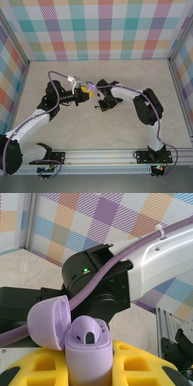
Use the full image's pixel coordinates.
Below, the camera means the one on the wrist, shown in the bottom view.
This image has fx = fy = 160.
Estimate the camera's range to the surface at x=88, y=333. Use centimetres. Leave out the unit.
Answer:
6.1
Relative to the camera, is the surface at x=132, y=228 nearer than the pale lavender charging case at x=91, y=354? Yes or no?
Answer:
No.
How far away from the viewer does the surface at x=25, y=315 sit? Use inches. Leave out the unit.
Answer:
6.3
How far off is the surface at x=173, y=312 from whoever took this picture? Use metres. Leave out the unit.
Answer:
0.769
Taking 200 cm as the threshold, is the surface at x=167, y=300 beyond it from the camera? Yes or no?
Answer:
No.
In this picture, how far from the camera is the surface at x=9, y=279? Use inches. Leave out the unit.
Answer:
21.3
